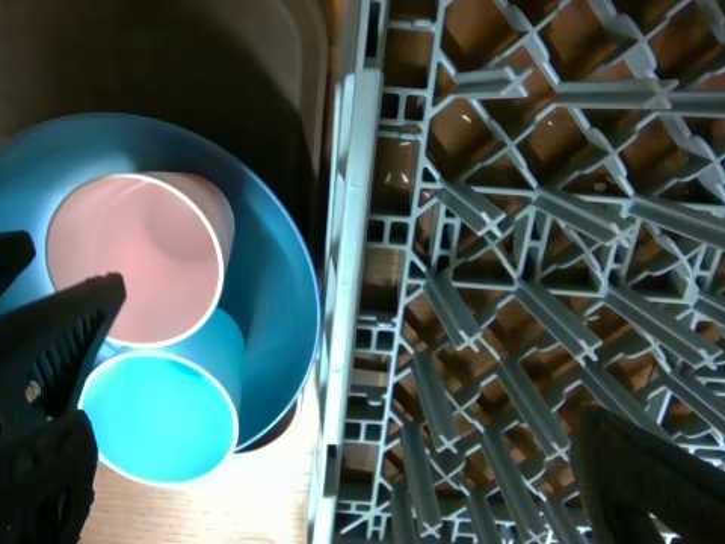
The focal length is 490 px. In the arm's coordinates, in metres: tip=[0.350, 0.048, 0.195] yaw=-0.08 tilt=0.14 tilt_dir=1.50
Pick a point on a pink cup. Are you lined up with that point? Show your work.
Pink cup: pixel (142, 225)
Spot straight below the gripper: (323, 251)
Gap right in the image ≈ -0.098 m
Gap up in the image ≈ 0.006 m
Image right, in the arm's axes = (cos(yaw), sin(yaw)) = (cos(-0.08), sin(-0.08)) = (0.997, -0.080)
Image up, in the arm's axes = (-sin(yaw), cos(yaw)) = (0.080, 0.997)
Move = gap right · image right + gap up · image up = -0.098 · (0.997, -0.080) + 0.006 · (0.080, 0.997) = (-0.097, 0.014) m
New position = tip + move = (0.350, 0.048) + (-0.097, 0.014) = (0.253, 0.062) m
Distance to move = √((-0.097)² + 0.014²) = 0.098 m
Lined up (within 0.02 m)? 0.098 ≥ 0.02, so no
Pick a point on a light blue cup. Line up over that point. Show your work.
Light blue cup: pixel (160, 393)
Spot straight below the gripper: (323, 251)
Gap right in the image ≈ -0.085 m
Gap up in the image ≈ -0.076 m
Image right, in the arm's axes = (cos(yaw), sin(yaw)) = (cos(-0.08), sin(-0.08)) = (0.997, -0.080)
Image up, in the arm's axes = (-sin(yaw), cos(yaw)) = (0.080, 0.997)
Move = gap right · image right + gap up · image up = -0.085 · (0.997, -0.080) + (-0.076) · (0.080, 0.997) = (-0.091, -0.069) m
New position = tip + move = (0.350, 0.048) + (-0.091, -0.069) = (0.259, -0.021) m
Distance to move = √((-0.091)² + (-0.069)²) = 0.114 m
Lined up to begin with (within 0.02 m)? 0.114 ≥ 0.02, so no
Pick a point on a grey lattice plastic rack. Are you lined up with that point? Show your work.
Grey lattice plastic rack: pixel (639, 251)
Spot straight below the gripper: (323, 251)
Gap right in the image ≈ 0.180 m
Gap up in the image ≈ -0.009 m
Image right, in the arm's axes = (cos(yaw), sin(yaw)) = (cos(-0.08), sin(-0.08)) = (0.997, -0.080)
Image up, in the arm's axes = (-sin(yaw), cos(yaw)) = (0.080, 0.997)
Move = gap right · image right + gap up · image up = 0.180 · (0.997, -0.080) + (-0.009) · (0.080, 0.997) = (0.179, -0.023) m
New position = tip + move = (0.350, 0.048) + (0.179, -0.023) = (0.529, 0.025) m
Distance to move = √(0.179² + (-0.023)²) = 0.180 m
Lined up (within 0.02 m)? 0.180 ≥ 0.02, so no
